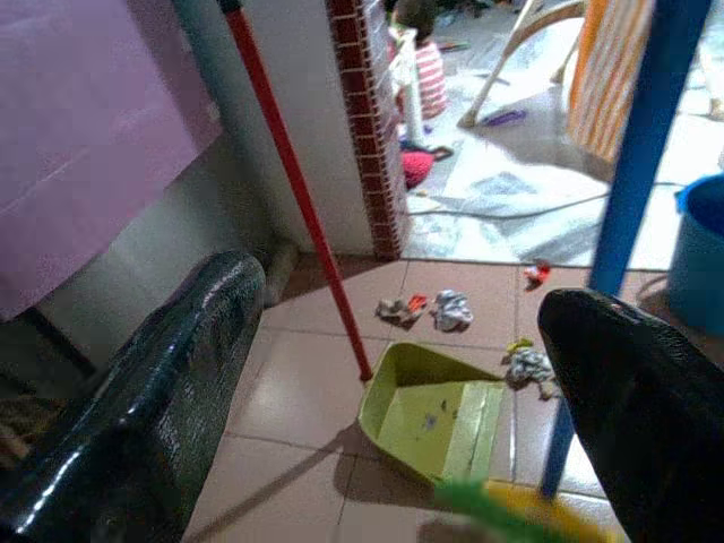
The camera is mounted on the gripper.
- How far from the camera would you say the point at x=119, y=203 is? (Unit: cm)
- Looks like 76.2 cm.
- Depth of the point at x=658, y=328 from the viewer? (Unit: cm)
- Roughly 7.4 cm.
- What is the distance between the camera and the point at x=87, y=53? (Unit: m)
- Its depth is about 0.700 m.
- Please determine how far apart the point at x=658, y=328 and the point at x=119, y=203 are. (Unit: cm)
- I get 83.6 cm.
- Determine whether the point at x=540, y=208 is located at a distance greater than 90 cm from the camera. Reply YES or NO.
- YES
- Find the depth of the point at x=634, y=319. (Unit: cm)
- Somewhere near 7.7 cm.
